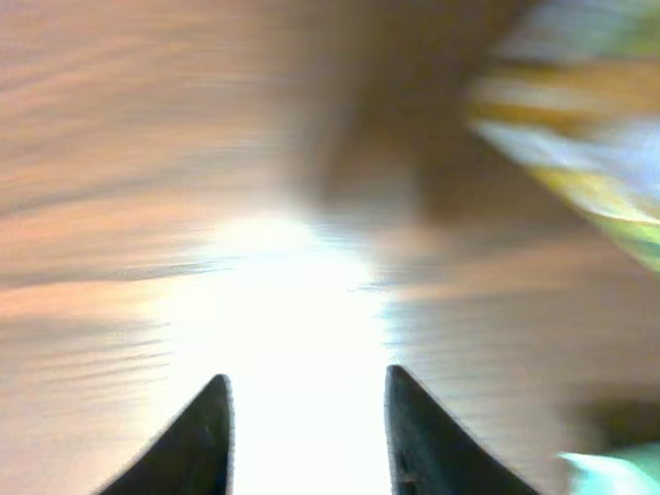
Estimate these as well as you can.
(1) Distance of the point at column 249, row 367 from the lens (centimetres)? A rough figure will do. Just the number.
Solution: 16
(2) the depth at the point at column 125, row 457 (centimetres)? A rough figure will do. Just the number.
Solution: 18
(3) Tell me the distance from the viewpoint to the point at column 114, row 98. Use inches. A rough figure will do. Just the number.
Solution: 5
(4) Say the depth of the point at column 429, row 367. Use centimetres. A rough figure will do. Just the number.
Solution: 15
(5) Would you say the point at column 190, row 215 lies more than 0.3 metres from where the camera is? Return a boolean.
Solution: false
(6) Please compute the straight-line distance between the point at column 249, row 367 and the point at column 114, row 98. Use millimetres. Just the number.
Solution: 100
